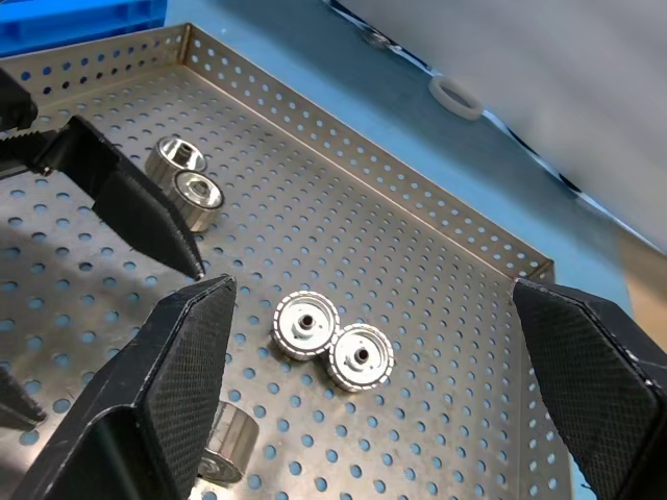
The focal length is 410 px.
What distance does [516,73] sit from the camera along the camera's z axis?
1.936 feet

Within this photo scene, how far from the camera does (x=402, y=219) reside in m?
0.370

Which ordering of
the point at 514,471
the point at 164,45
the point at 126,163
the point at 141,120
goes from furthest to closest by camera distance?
the point at 164,45, the point at 141,120, the point at 514,471, the point at 126,163

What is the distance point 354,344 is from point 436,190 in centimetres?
18.7

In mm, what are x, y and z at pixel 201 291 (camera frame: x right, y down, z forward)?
(-26, 8, 86)

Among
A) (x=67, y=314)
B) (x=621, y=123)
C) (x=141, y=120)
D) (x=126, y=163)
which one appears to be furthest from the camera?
(x=621, y=123)

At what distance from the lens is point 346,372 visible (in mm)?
221

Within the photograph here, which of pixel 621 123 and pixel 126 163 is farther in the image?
pixel 621 123

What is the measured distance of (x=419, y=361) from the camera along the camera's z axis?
27.2cm

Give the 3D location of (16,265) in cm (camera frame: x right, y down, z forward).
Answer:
(-15.3, 0.6, 20.1)

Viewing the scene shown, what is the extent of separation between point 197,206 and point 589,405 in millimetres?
216

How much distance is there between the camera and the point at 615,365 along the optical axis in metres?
0.067

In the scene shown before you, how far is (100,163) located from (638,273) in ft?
1.987

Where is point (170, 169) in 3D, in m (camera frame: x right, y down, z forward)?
(-0.098, -0.051, 0.255)

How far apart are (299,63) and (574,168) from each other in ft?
1.422

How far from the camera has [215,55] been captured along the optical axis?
0.363m

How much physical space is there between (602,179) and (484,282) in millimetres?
384

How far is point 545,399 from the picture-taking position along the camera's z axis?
87 mm

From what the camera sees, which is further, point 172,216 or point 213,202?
point 213,202

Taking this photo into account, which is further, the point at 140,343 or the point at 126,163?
the point at 126,163

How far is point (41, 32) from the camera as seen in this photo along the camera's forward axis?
0.249 m

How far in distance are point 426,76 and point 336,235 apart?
0.460 m

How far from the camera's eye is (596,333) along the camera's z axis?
0.071 meters
